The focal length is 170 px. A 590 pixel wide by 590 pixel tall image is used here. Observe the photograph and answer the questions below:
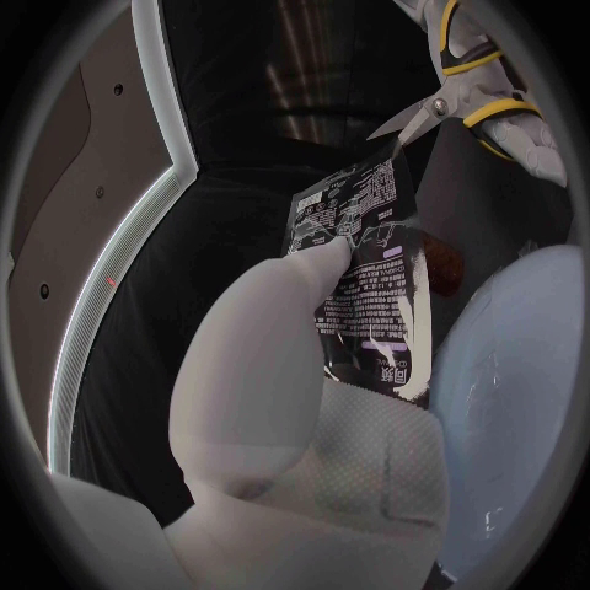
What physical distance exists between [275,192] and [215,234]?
17.33 inches

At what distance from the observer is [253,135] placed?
90.6cm

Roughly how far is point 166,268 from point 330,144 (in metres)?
1.15

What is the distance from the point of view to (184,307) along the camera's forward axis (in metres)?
0.70

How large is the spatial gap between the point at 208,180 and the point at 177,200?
28.8 centimetres

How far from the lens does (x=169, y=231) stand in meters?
0.93

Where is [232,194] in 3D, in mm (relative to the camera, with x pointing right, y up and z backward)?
(-438, 556, -1029)

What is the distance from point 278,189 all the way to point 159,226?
0.92 m

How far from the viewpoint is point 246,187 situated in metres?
1.06

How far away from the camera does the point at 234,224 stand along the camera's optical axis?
90.9 centimetres

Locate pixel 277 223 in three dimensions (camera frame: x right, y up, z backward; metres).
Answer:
(-0.107, 0.321, -0.892)

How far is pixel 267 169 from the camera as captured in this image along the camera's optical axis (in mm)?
1071

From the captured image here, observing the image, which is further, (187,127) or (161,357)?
(187,127)

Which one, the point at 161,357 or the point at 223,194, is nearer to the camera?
the point at 161,357

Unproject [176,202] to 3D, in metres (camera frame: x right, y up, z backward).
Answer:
(-0.965, 0.600, -1.064)

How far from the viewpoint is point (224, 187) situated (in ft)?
3.54

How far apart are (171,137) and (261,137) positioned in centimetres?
68.0

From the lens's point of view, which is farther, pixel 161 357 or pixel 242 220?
pixel 242 220

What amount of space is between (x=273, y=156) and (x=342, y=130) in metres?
0.48

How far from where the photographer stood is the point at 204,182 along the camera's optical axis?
114.0cm

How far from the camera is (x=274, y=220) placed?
901 millimetres
